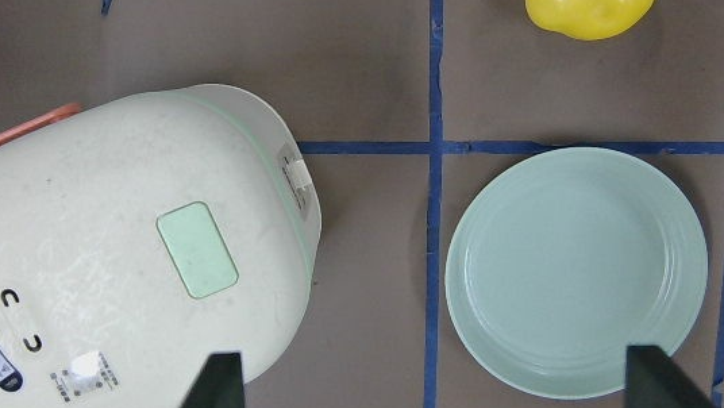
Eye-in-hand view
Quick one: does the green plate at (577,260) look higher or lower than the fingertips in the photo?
higher

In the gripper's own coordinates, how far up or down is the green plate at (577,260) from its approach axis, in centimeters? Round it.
7 down

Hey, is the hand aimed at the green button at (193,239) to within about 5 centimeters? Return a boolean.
false

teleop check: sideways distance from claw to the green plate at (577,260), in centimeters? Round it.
14 to the right

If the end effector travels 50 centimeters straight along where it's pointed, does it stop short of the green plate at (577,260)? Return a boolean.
false

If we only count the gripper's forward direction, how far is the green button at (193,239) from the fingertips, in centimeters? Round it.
14

